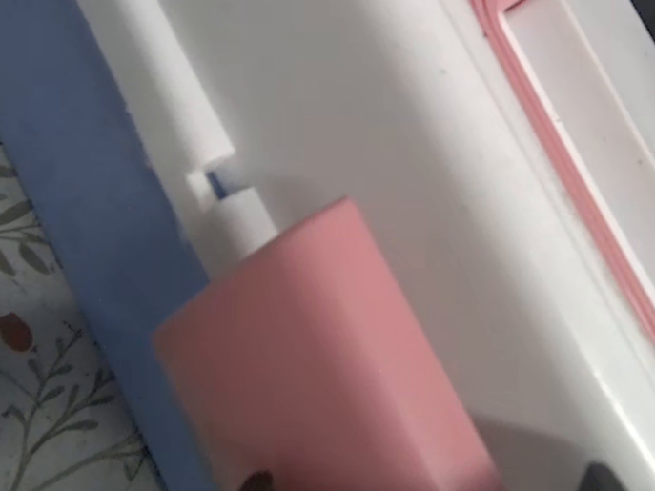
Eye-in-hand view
closest to cam between the point at 299,441 and the point at 641,220?
the point at 299,441

Quick one: depth of the point at 598,219? Use mm. No need to be exact.
around 120 mm

what is distance of the point at 233,471 to the camera
Use mm. No need to be exact.
around 104 mm

Depth comparison between the point at 479,452 and the point at 108,129: which is farther?
the point at 108,129

Looking at this photo, what's the depth of the point at 402,147? Use mm. No need to be exact.
around 100 mm

Could you tell me how far apart the point at 641,220 and the point at 402,147 really are? Use mm. No need to be exact.
around 72 mm

